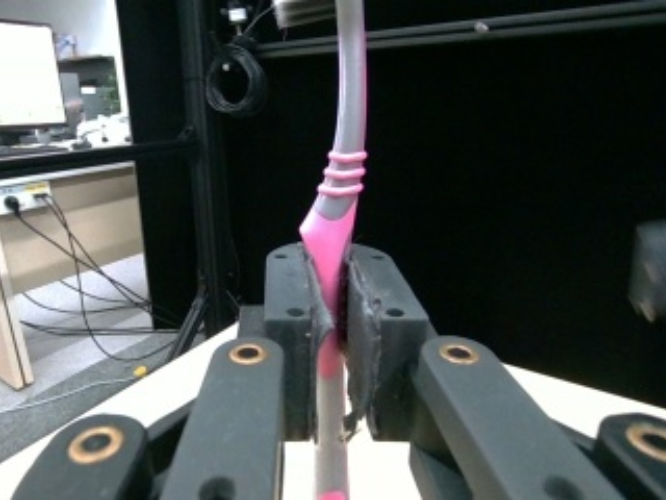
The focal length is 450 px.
> How far is the surface at (90, 398) from me, looking through this camera? Reply in plain English.
The z-distance from the camera to the surface at (90, 398) is 1.34 m.
> please estimate depth for the surface at (513, 55)
Reply in plain English.
Relative to the camera, the surface at (513, 55) sits at a depth of 0.85 m.
> Depth order question: does the surface at (7, 130) come after the surface at (159, 53) going away from the camera? (yes/no)
yes
> Find the distance between the surface at (55, 390) and the camera. Reply in plain English.
The scene depth at the surface at (55, 390) is 1.37 m.
> Say the depth of the surface at (205, 196). Reply in plain English.
The camera is separated from the surface at (205, 196) by 1.23 m.
